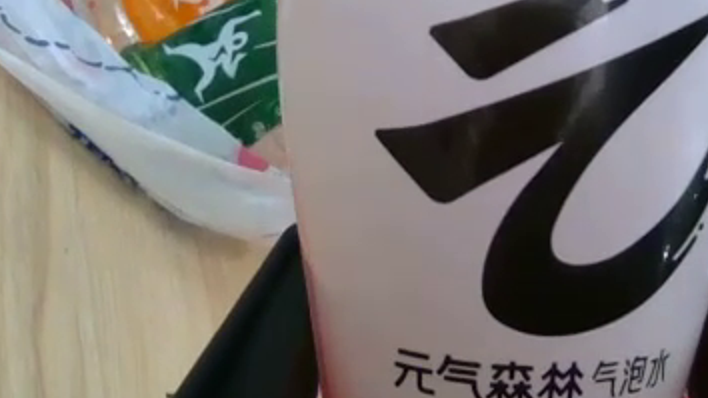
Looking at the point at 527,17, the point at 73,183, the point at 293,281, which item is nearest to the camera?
the point at 527,17

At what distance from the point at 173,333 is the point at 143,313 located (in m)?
0.018

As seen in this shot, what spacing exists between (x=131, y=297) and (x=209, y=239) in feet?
0.277

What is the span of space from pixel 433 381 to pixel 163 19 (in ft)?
1.036

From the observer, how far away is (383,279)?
7.7cm

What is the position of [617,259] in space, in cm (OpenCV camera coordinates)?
(2.9, 0.7, 7.0)

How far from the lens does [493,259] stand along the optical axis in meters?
0.071

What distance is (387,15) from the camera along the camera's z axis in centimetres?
6.7

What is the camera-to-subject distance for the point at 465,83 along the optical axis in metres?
0.066

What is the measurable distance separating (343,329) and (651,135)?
0.044 meters

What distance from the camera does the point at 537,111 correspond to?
0.065 m

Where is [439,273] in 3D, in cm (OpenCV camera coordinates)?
(1.0, 0.8, 7.3)

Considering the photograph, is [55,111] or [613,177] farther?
[55,111]

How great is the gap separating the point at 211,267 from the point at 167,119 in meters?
0.087

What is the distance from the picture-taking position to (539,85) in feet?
0.212

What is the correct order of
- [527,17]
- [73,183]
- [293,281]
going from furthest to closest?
1. [73,183]
2. [293,281]
3. [527,17]

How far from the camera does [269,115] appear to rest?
0.999ft

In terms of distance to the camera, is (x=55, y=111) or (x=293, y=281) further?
(x=55, y=111)

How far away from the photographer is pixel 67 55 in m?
0.264

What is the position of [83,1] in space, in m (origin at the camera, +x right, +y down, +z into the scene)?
(-0.131, -0.097, 0.358)

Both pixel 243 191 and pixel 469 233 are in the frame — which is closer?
pixel 469 233

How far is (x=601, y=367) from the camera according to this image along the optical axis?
75 mm
